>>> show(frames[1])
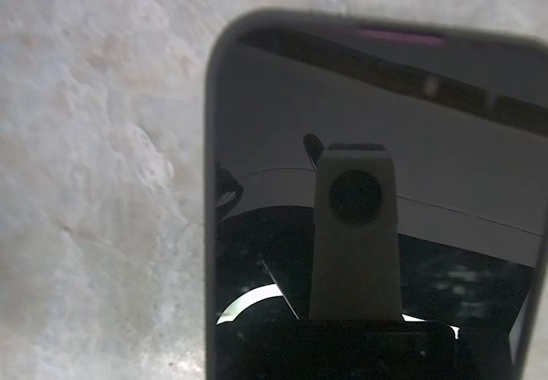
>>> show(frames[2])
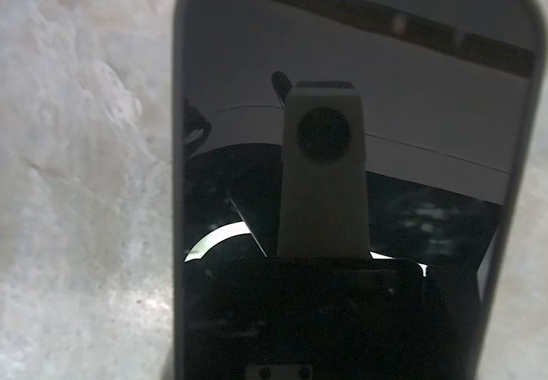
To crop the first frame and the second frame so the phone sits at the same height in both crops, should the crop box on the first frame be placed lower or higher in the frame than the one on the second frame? Lower.
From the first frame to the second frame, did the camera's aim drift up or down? Down.
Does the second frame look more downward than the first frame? Yes.
